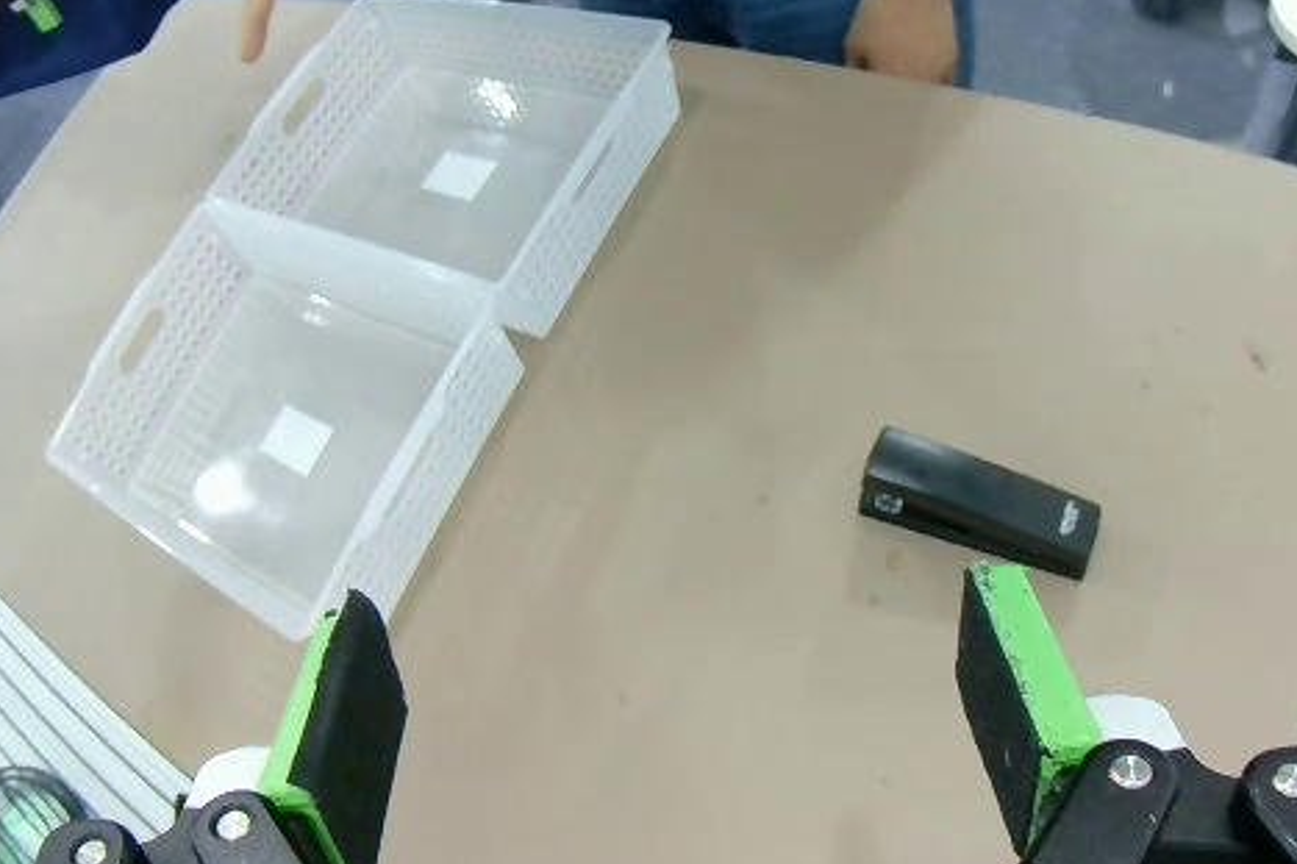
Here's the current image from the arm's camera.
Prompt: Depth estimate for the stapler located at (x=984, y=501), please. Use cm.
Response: Roughly 45.4 cm.

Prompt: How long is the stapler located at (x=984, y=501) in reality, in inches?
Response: Roughly 4.4 in.

